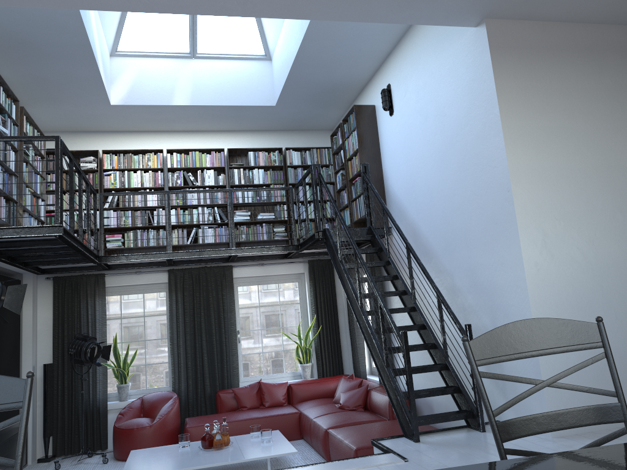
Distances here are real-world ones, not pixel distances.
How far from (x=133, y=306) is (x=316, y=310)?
2695 millimetres

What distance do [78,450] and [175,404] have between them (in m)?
1.52

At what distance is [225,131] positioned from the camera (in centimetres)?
861

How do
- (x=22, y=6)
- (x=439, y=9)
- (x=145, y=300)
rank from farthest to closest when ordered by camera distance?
(x=145, y=300)
(x=439, y=9)
(x=22, y=6)

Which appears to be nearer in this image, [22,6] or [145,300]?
[22,6]

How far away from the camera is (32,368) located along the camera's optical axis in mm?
7111

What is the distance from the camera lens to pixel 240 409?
7.30m

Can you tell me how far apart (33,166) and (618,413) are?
22.2 ft

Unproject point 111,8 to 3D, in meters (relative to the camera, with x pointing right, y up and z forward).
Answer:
(-1.45, 1.47, 3.91)

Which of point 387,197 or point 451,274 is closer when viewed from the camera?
point 451,274

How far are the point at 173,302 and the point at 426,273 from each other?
417cm

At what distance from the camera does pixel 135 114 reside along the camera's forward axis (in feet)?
25.0

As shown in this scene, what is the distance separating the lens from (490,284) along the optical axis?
4596mm

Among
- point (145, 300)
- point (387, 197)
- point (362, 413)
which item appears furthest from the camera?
point (145, 300)

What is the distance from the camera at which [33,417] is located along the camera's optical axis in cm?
710

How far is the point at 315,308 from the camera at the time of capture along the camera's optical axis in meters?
8.25

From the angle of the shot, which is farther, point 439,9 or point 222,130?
point 222,130

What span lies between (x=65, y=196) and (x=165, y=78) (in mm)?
2182

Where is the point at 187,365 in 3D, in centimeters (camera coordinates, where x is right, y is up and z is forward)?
(-179, -215, 766)

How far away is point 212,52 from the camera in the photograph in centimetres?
767

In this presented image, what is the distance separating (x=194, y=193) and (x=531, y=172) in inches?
179

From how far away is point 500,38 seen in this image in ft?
14.8

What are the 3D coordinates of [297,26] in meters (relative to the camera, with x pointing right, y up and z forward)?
(-0.19, 2.13, 6.20)
